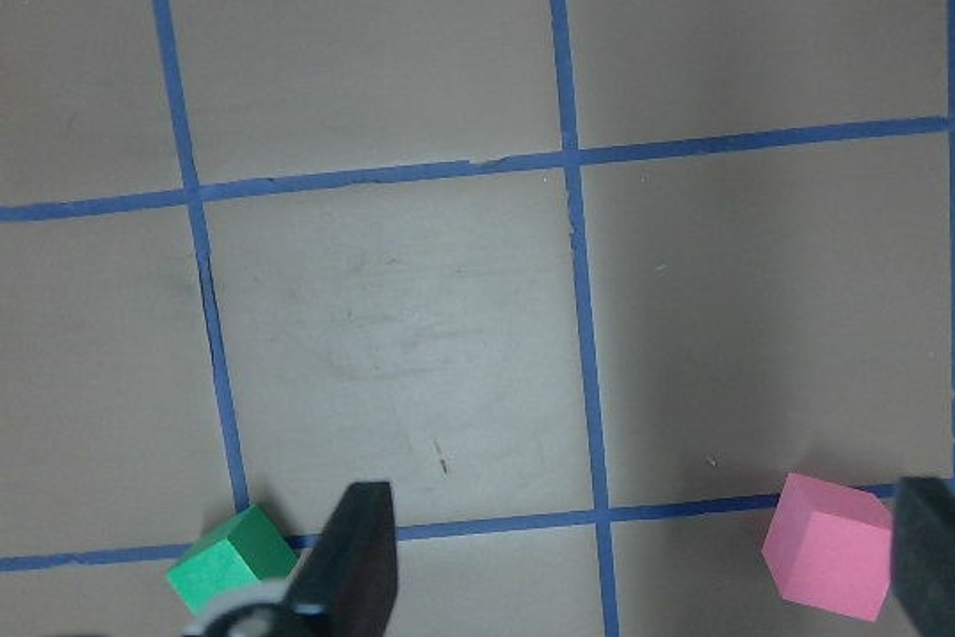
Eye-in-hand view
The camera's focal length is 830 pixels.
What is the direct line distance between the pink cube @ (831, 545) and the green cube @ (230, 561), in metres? The distance is about 0.365 metres.
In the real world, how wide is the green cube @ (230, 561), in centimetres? 4.3 centimetres or so.
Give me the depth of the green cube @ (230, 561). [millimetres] Its depth is about 511 millimetres.
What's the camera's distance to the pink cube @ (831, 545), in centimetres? That's 49.1 centimetres.
